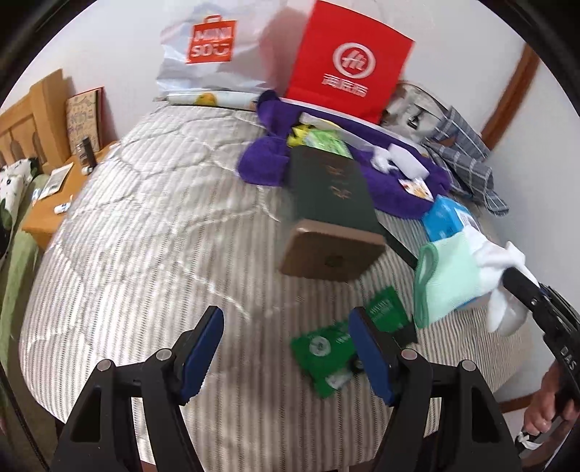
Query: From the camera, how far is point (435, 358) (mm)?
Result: 185
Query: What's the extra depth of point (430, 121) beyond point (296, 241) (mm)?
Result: 245
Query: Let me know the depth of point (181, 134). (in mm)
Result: 285
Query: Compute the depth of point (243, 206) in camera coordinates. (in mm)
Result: 231
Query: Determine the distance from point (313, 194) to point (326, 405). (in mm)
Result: 168
